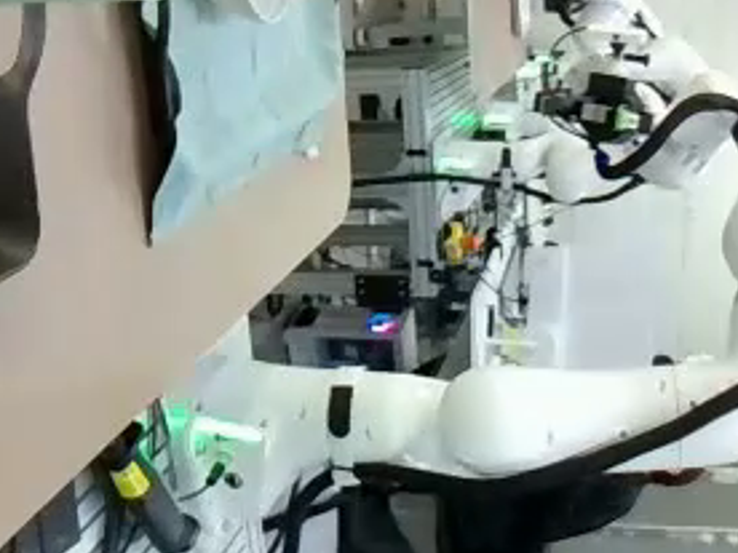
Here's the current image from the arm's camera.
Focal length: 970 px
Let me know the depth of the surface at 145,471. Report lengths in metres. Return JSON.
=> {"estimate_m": 1.054}
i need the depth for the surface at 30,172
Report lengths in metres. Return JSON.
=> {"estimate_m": 0.568}
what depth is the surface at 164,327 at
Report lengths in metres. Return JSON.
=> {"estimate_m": 0.860}
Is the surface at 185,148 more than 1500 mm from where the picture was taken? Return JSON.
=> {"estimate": false}
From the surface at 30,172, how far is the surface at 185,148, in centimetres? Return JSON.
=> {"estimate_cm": 23.7}
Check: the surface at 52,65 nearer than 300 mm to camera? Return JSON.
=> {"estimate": false}
